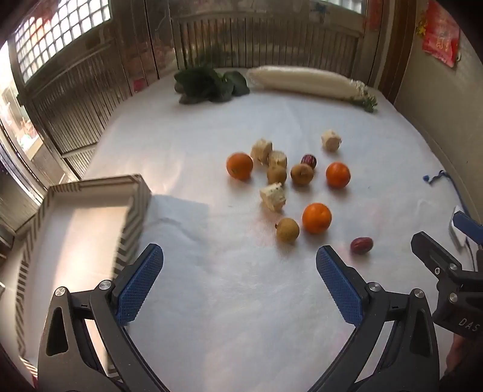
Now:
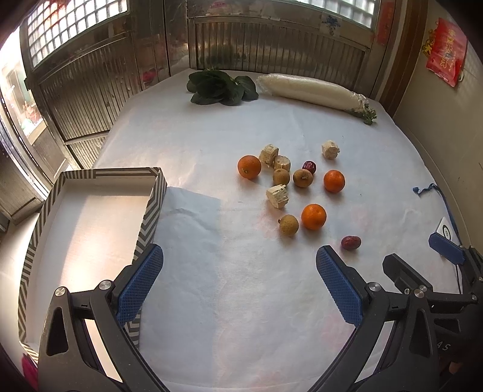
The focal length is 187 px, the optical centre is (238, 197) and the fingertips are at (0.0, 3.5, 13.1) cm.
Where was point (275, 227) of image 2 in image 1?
[272, 233]
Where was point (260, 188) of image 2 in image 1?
[253, 188]
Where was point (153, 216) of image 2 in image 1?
[135, 228]
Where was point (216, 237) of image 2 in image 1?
[204, 248]
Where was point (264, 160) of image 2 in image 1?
[256, 157]
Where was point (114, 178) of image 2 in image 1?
[98, 189]
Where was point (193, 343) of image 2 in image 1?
[181, 368]
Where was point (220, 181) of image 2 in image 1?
[208, 184]
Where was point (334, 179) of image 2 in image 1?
[337, 173]
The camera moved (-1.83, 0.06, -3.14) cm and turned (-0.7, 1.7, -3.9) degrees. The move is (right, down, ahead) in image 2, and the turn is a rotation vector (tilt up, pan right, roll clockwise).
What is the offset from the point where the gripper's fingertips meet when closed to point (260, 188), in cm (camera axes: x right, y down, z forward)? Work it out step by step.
In image 1: (253, 188)
Lens distortion: small
Corrected for the turn = (253, 188) rotated by (0.7, -1.7, 3.9) degrees = (248, 187)
Shift in x = 248 − 260 = -12 px
Pixels from centre = 248 − 238 = 10 px
Depth = (focal length × move right − pixels from centre × move ahead) / shift = (187 × (-1.83) − 10 × (-3.14)) / (-12) = (-342.21 − (-31.4)) / (-12) = -310.81 / (-12) = 25.9 cm
Right of the camera = (x − centre x) × depth / focal length = (260 − 238) × 25.9 / 187 = 3.0 cm
Down from the camera = (y − centre y) × depth / focal length = (188 − 197) × 25.9 / 187 = -1.2 cm
From the fingertips = (right, down, depth) − fingertips = (3.0, -1.2, 25.9) − (0.0, 3.5, 13.1) = (3.0, -4.7, 12.8) cm
Is that point where the fingertips would close? no
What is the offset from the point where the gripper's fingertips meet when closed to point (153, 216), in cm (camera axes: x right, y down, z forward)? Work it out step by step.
In image 1: (135, 228)
Lens distortion: too large to triangulate
Estimated depth ≈ 20.5 cm
Right of the camera ≈ -10.1 cm
Down from the camera ≈ 2.3 cm
From the fingertips = (right, down, depth) − fingertips = (-10.1, 2.3, 20.5) − (0.0, 3.5, 13.1) = (-10.1, -1.2, 7.4) cm
Is that point where the fingertips would close? no
